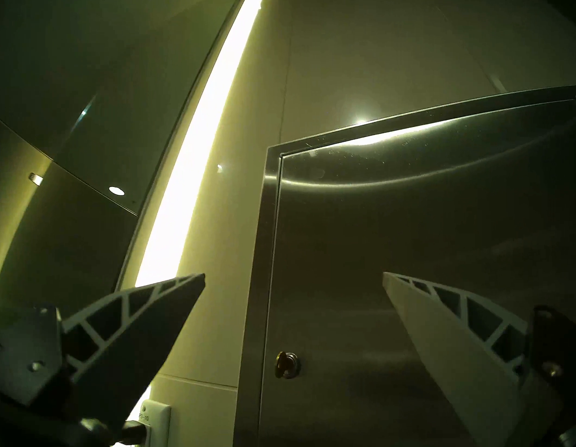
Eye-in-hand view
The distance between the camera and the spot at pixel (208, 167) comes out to 44 centimeters.
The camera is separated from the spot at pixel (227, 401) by 25 centimeters.
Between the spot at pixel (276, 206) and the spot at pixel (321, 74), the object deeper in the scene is the spot at pixel (321, 74).
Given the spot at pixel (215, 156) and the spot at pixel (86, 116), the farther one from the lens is the spot at pixel (86, 116).
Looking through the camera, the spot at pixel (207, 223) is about 38 centimeters away.
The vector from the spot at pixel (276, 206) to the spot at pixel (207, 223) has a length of 11 centimeters.
